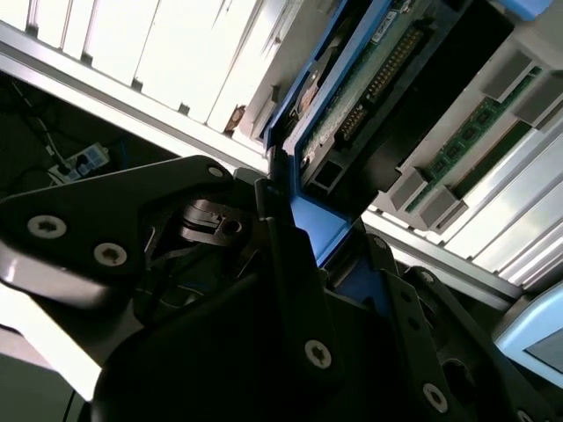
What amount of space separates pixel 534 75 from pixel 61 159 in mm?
1359

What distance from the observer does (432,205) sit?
315mm

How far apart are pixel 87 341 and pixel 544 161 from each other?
0.37 m

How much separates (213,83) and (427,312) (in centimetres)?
23.5

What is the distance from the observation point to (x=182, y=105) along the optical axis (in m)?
0.29

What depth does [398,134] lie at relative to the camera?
0.380 ft

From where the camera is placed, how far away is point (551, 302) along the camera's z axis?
35.0cm

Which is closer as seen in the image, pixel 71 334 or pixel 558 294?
pixel 71 334

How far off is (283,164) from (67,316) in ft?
0.33

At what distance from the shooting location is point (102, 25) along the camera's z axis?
0.25m

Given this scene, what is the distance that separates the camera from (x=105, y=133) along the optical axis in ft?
3.85

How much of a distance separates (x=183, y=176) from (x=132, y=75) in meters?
0.22

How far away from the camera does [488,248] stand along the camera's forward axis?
35.6cm

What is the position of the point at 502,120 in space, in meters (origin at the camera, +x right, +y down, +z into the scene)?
(0.181, -0.072, 0.280)

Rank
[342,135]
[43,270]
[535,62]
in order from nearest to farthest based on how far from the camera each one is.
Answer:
[43,270], [342,135], [535,62]

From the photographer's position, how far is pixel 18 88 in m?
1.09

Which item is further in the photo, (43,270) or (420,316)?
(420,316)

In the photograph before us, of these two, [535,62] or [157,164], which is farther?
[535,62]

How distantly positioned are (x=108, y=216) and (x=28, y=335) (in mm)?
27

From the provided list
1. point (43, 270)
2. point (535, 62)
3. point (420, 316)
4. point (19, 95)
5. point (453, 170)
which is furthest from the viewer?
point (19, 95)

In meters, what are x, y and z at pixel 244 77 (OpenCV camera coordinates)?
(-0.028, -0.103, 0.273)

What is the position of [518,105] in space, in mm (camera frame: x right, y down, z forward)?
(187, -81, 271)

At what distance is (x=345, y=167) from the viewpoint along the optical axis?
0.412 ft
